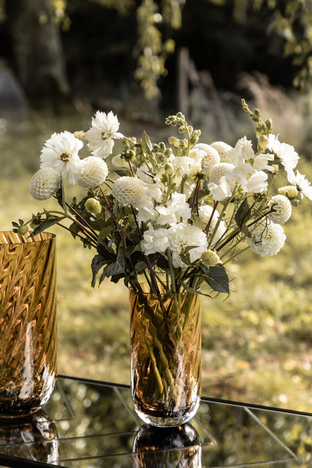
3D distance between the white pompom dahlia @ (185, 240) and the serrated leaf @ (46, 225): 0.22 m
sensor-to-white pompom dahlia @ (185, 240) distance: 1.14 m
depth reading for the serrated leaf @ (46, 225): 1.18 m
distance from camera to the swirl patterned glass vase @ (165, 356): 1.20 m
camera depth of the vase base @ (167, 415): 1.22 m
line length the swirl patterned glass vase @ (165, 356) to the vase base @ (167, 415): 0.10 m
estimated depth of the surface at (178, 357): 1.20 m
